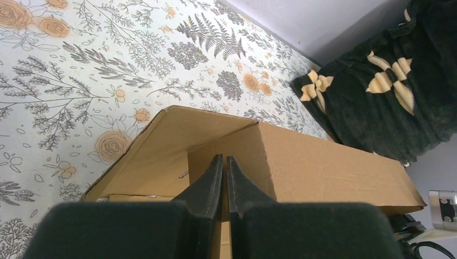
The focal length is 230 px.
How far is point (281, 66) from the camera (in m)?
0.556
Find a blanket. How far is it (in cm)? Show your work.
Position in the image: (378, 97)
Edge pixels: (370, 38), (439, 142)
Span in the image = √((439 - 370)² + (142 - 38)²) = 125 px
Real span ≈ 29.1 cm
Depth = focal length · real span / span in the image = 230 · 29.1 / 125 = 53.5 cm
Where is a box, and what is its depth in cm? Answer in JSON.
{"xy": [305, 169], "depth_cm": 15.8}
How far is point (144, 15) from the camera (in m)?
0.361
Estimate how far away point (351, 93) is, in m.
0.535
